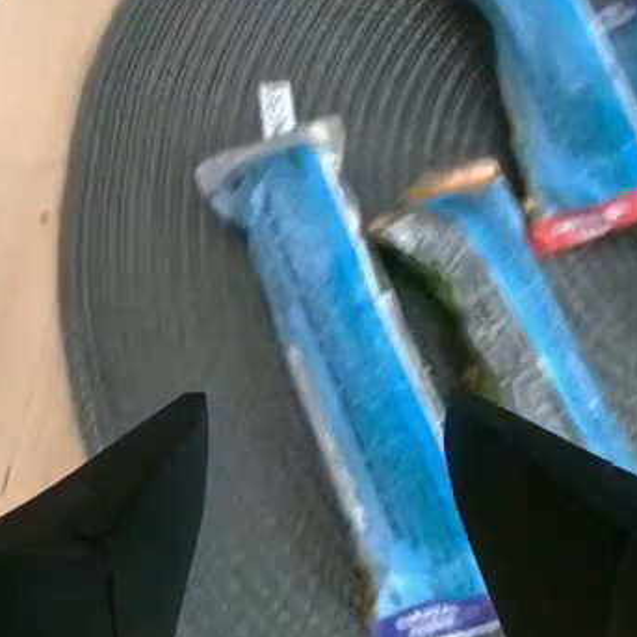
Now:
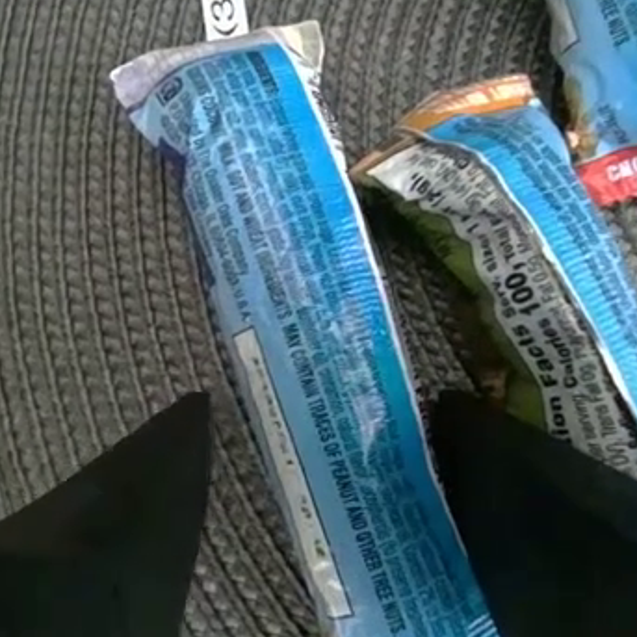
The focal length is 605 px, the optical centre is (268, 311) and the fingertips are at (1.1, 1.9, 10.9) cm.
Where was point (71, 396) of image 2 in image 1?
[169, 388]
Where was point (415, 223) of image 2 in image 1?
[412, 268]
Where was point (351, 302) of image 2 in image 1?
[364, 324]
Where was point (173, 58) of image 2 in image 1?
[236, 159]
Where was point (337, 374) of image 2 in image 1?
[358, 371]
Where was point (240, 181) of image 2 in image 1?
[284, 245]
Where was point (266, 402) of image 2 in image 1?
[310, 392]
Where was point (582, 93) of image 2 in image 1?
[532, 175]
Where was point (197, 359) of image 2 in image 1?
[259, 364]
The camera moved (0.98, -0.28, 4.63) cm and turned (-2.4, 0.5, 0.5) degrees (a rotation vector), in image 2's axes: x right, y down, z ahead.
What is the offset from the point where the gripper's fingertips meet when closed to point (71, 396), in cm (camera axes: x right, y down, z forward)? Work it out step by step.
Same point in image 1: (169, 388)
Lens distortion: small
Corrected for the turn = (169, 388) rotated by (2.4, -0.5, -0.5) degrees = (165, 363)
Parallax in x = 165 - 71 = 94 px
Pixels from centre = 165 - 268 = -103 px
Depth = (focal length × move right - pixels from centre × move ahead) / parallax = (605 × 0.98 - (-103) × 4.63) / 94 = (592.9 - (-476.89)) / 94 = 1069.79 / 94 = 11.4 cm
Right of the camera = (x - centre x) × depth / focal length = (71 - 268) × 11.4 / 605 = -3.7 cm
Down from the camera = (y - centre y) × depth / focal length = (396 - 311) × 11.4 / 605 = 1.6 cm
From the fingertips = (right, down, depth) - fingertips = (-3.7, 1.6, 11.4) - (1.1, 1.9, 10.9) = (-4.8, -0.3, 0.5) cm
Between the fingers? maybe
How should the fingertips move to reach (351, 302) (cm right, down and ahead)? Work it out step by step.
Same point in image 1: (364, 324)
Lens distortion: small
Corrected for the turn = (364, 324) rotated by (2.4, -0.5, -0.5) degrees = (359, 298)
Parallax in x = 359 - 351 = 8 px, too small to triangulate
Depth ≈ 9.4 cm
Right of the camera = (x - centre x) × depth / focal length = (351 - 268) × 9.4 / 605 = 1.3 cm
Down from the camera = (y - centre y) × depth / focal length = (302 - 311) × 9.4 / 605 = -0.1 cm
From the fingertips = (right, down, depth) - fingertips = (1.3, -0.1, 9.4) - (1.1, 1.9, 10.9) = (0.2, -2.0, -1.5) cm
Between the fingers? no
